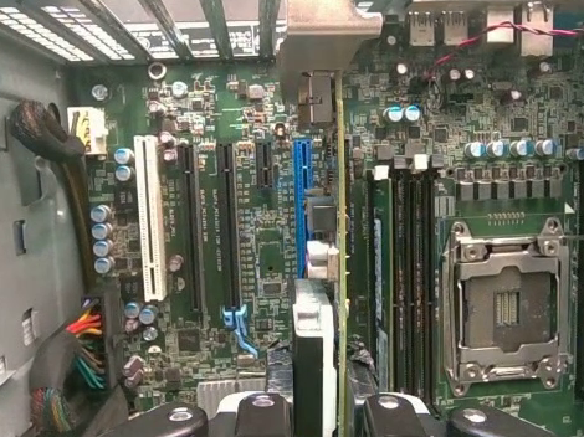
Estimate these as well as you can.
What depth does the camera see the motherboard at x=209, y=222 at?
That's 27 cm.
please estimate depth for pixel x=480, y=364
Somewhere near 28 cm.
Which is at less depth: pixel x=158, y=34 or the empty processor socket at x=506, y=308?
Pixel x=158, y=34 is nearer.
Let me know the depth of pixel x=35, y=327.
Depth: 21 cm.
